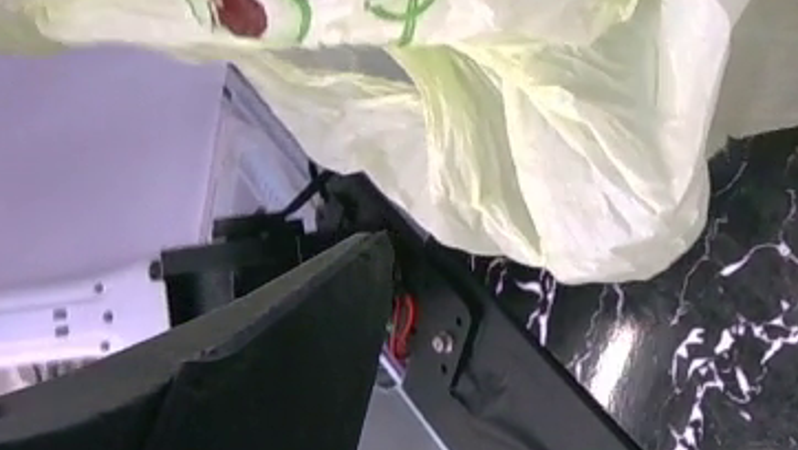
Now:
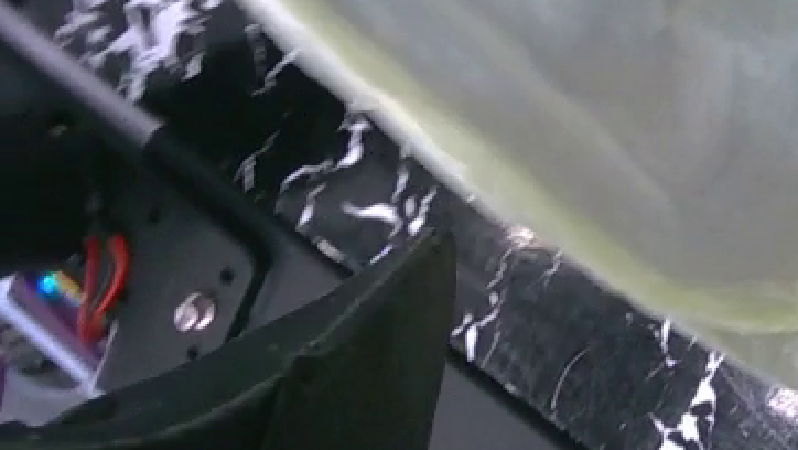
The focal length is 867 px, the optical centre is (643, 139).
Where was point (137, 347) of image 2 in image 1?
[420, 362]
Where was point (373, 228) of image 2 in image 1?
[529, 295]
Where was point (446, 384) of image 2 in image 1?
[566, 397]
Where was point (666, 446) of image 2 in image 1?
[678, 448]
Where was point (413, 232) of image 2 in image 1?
[549, 300]
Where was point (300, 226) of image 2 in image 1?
[498, 295]
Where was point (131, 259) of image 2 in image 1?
[416, 310]
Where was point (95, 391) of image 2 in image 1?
[402, 390]
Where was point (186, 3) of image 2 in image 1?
hidden
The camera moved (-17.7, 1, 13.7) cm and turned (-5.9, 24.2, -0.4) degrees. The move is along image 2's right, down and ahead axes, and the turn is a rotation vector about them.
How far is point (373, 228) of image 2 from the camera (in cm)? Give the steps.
Match in image 1: (529, 295)
Lens distortion: small
With the camera's turn undone = (529, 295) rotated by (5.9, -24.2, 0.4) degrees = (111, 218)
Parallax in x = 111 - 373 = -262 px
Pixels from centre = 111 - 643 = -532 px
Depth = (focal length × move right - pixels from centre × move ahead) / parallax = (867 × (-17.7) - (-532) × 13.7) / (-262) = (-15345.9 - (-7288.4)) / (-262) = -8057.5 / (-262) = 30.8 cm
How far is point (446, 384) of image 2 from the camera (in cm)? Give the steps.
Match in image 1: (566, 397)
Lens distortion: small
With the camera's turn undone = (566, 397) rotated by (5.9, -24.2, 0.4) degrees = (163, 328)
Parallax in x = 163 - 446 = -283 px
Pixels from centre = 163 - 643 = -480 px
Depth = (focal length × move right - pixels from centre × move ahead) / parallax = (867 × (-17.7) - (-480) × 13.7) / (-283) = (-15345.9 - (-6576)) / (-283) = -8769.9 / (-283) = 31.0 cm
